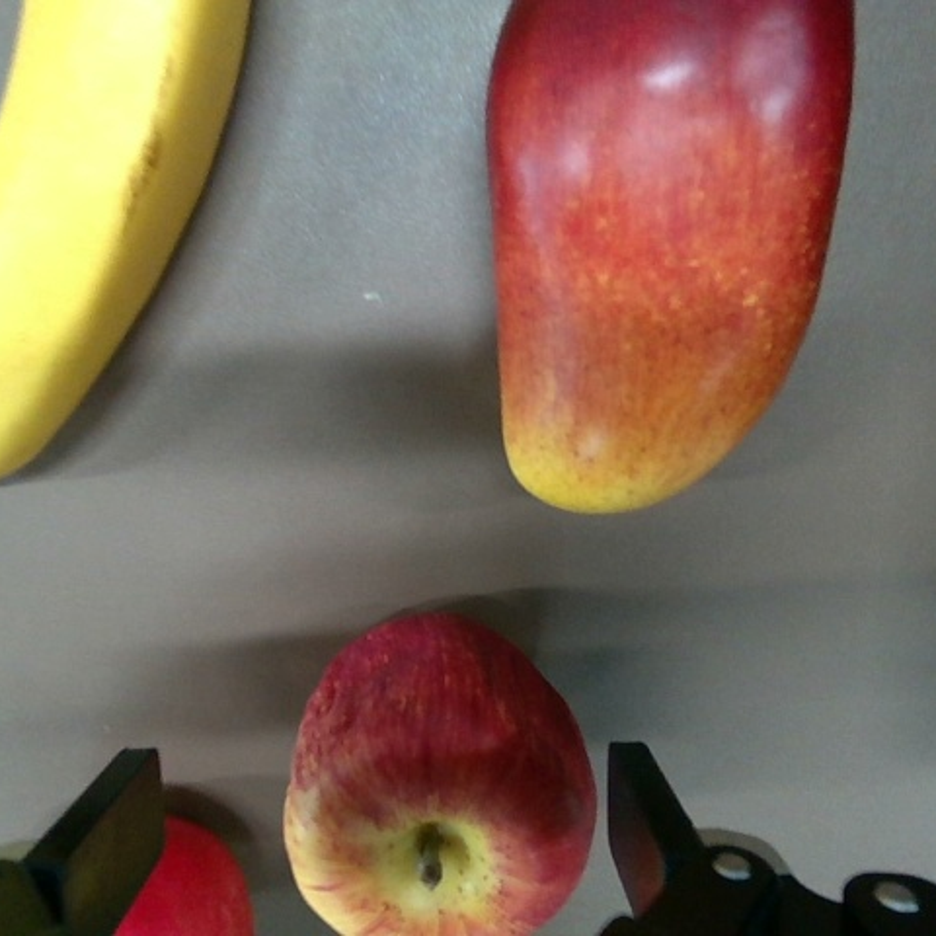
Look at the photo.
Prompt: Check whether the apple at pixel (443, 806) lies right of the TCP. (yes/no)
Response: yes

